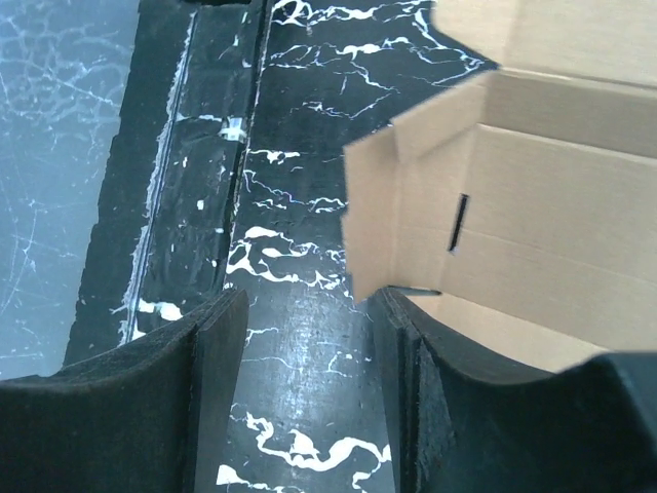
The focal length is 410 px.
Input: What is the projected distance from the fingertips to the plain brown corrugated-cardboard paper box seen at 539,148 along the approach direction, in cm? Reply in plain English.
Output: Still 4.3 cm.
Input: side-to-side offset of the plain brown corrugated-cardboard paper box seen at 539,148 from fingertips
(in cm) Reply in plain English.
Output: 8.9 cm to the right, approximately.
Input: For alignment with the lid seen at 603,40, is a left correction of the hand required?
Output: No
